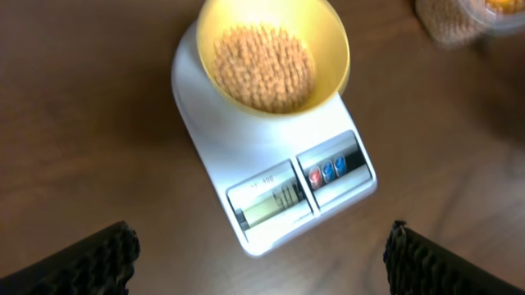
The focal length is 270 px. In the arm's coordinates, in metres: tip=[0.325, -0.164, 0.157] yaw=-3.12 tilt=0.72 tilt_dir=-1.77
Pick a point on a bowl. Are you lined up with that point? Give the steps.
Bowl: pixel (307, 16)
Spot straight below the gripper: (232, 225)
Error right in the picture ≈ 0.054 m
Error up in the picture ≈ 0.177 m
Picture right, in the arm's axes = (cos(yaw), sin(yaw)) = (cos(-3.12), sin(-3.12)) = (-1.000, -0.022)
Picture up, in the arm's axes = (-sin(yaw), cos(yaw)) = (0.022, -1.000)
Move = error right × picture right + error up × picture up = 0.054 × (-1.000, -0.022) + 0.177 × (0.022, -1.000) = (-0.050, -0.178) m
New position = tip + move = (0.325, -0.164) + (-0.050, -0.178) = (0.275, -0.342) m
Length of the move = √((-0.050)² + (-0.178)²) = 0.185 m
Lined up (within 0.02 m)? 0.185 ≥ 0.02, so no
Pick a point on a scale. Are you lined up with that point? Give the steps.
Scale: pixel (289, 165)
Spot straight below the gripper: (232, 225)
Error right in the picture ≈ 0.050 m
Error up in the picture ≈ 0.055 m
Picture right, in the arm's axes = (cos(yaw), sin(yaw)) = (cos(-3.12), sin(-3.12)) = (-1.000, -0.022)
Picture up, in the arm's axes = (-sin(yaw), cos(yaw)) = (0.022, -1.000)
Move = error right × picture right + error up × picture up = 0.050 × (-1.000, -0.022) + 0.055 × (0.022, -1.000) = (-0.049, -0.056) m
New position = tip + move = (0.325, -0.164) + (-0.049, -0.056) = (0.276, -0.220) m
Length of the move = √((-0.049)² + (-0.056)²) = 0.074 m
Lined up (within 0.02 m)? 0.074 ≥ 0.02, so no
